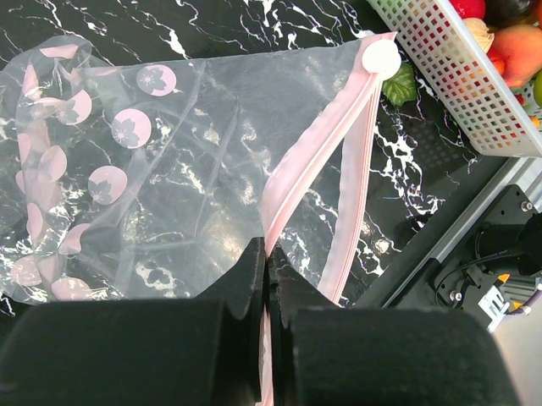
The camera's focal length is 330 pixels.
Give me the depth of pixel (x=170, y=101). 34.3 centimetres
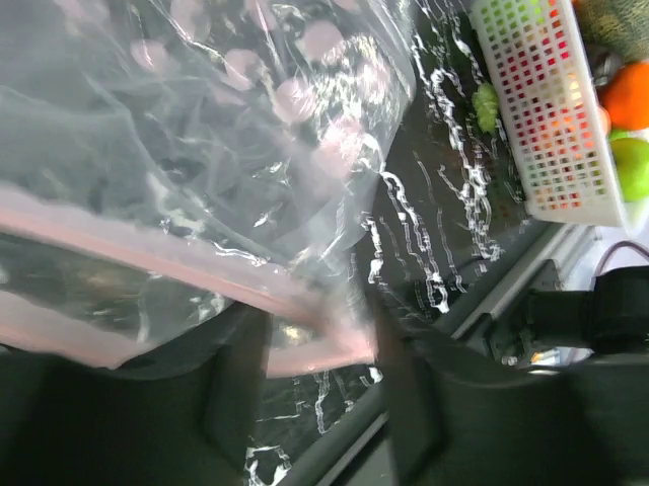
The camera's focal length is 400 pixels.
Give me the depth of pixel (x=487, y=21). 44.7 centimetres
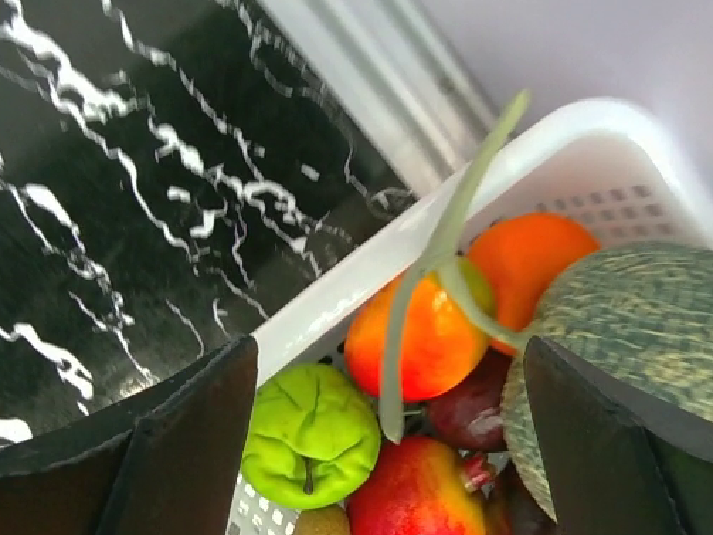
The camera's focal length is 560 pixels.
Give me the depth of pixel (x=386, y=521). 26.2 centimetres
